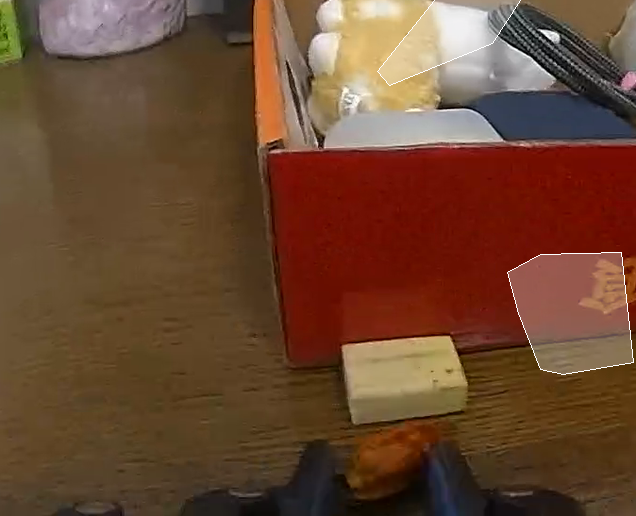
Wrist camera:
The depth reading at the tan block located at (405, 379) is 0.179m.
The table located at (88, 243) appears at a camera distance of 0.260m.
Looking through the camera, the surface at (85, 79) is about 0.414m away.
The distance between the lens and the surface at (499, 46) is 0.311m.
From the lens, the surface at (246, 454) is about 0.175m away.
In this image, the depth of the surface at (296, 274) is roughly 0.177m.
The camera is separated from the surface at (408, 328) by 0.191m.
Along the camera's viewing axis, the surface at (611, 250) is 0.178m out.
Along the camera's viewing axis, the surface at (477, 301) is 0.187m out.
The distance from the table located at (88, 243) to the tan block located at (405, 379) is 0.142m.
